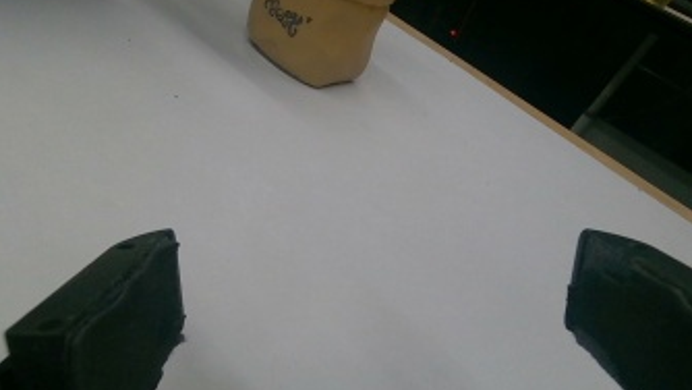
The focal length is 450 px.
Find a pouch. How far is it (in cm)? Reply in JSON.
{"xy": [318, 23], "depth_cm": 26.4}
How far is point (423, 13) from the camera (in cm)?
177.7
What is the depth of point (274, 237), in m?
0.181
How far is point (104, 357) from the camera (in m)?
0.064
